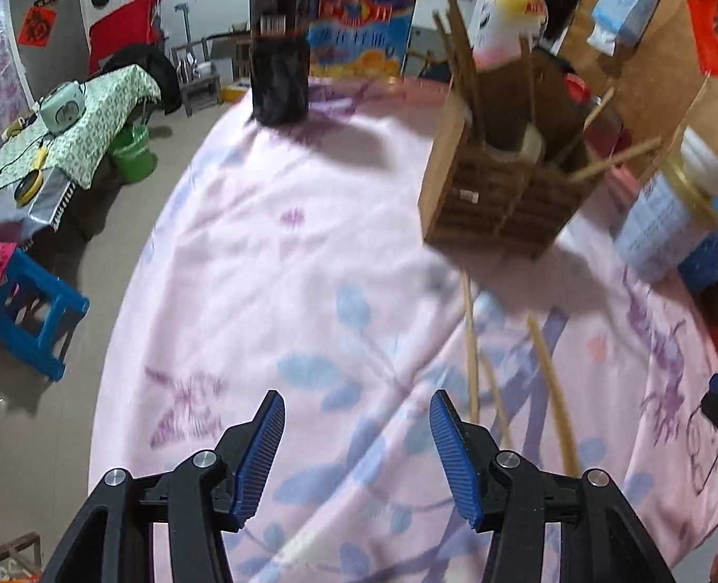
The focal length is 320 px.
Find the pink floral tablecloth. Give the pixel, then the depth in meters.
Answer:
[279,275], 0.269 meters

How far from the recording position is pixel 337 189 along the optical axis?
335mm

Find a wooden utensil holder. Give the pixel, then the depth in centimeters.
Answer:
(504,191), 24.6 centimeters

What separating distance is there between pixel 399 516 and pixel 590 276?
0.344 meters

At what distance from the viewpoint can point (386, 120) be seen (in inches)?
16.51

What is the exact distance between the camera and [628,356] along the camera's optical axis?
27.3 centimetres

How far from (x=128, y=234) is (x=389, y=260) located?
1408 mm

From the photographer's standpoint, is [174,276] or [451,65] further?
[174,276]

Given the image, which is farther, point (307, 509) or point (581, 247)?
point (581, 247)

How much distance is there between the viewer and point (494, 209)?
0.265 m

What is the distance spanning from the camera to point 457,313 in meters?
0.272

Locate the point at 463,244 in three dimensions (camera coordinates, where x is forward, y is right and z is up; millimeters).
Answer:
(314, 106, 49)

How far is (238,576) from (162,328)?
0.654 feet

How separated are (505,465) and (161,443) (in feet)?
0.736

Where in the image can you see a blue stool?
(28, 316)

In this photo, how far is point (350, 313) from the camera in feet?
0.851

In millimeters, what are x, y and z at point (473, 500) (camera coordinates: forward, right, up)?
(63, 28, -51)

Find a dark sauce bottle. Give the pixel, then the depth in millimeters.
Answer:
[279, 50], 301 millimeters

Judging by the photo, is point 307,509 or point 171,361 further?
point 171,361

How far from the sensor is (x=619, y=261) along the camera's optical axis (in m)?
0.352

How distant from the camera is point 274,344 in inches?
9.33
